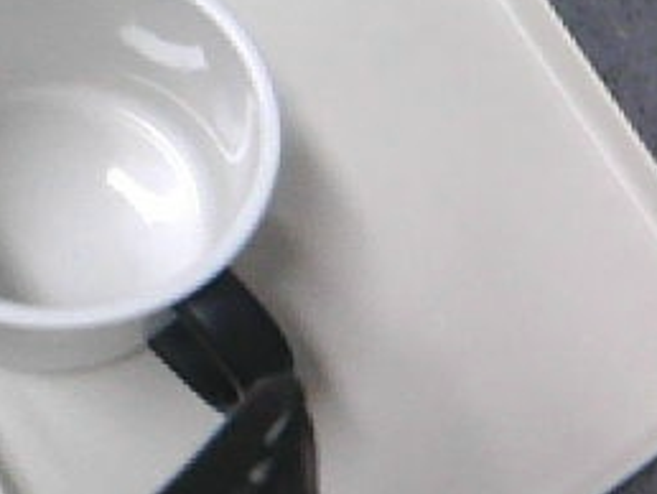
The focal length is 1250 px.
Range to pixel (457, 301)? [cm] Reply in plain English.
Looking through the camera, pixel (457, 301) is about 39.4 cm away.
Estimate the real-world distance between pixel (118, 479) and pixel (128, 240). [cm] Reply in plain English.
Between pixel (118, 479) and pixel (128, 240), the distance is 6.7 cm.
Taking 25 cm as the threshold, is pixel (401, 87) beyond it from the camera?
Yep.
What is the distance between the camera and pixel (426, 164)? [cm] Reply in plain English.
From the viewpoint of this photo, pixel (426, 164) is 40.4 cm away.
